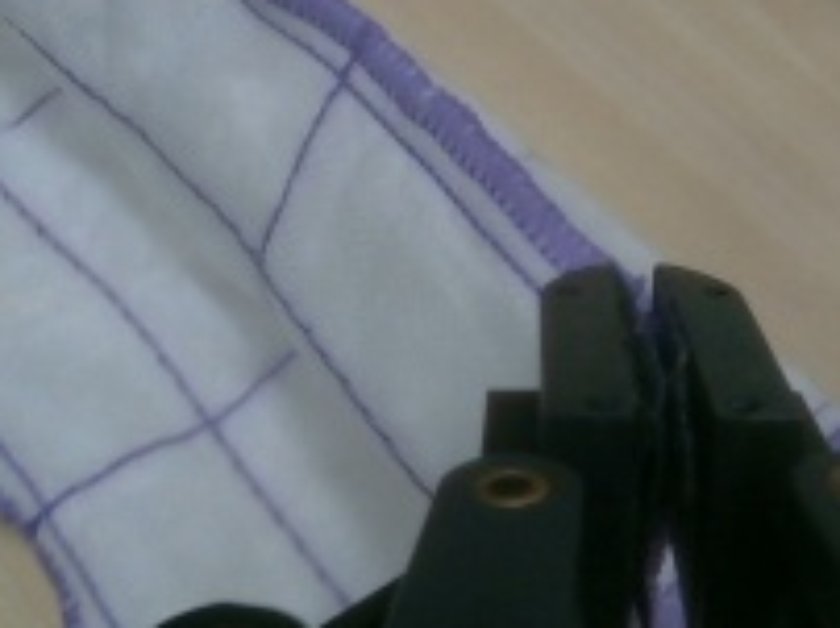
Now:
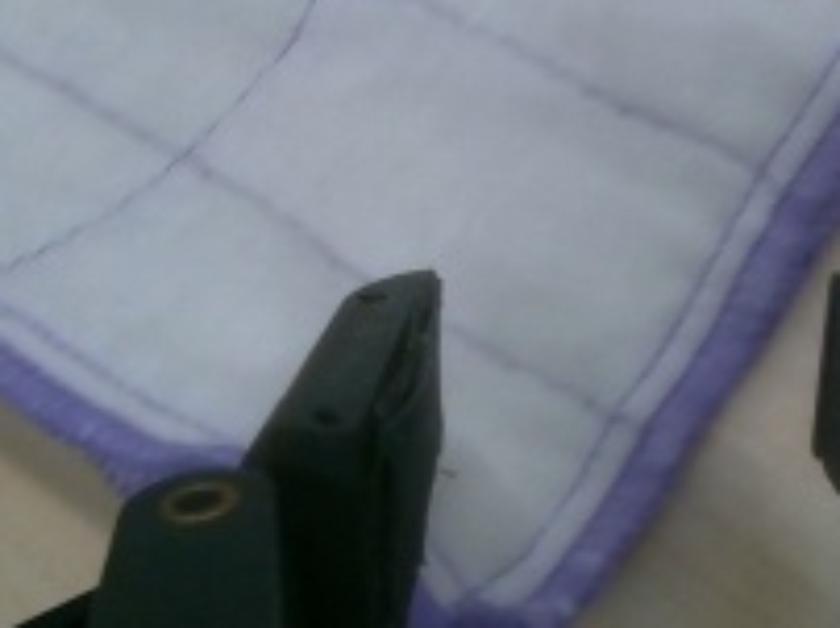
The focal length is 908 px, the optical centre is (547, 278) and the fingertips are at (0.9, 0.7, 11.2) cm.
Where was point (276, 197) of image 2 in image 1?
[271, 489]
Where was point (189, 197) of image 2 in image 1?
[204, 457]
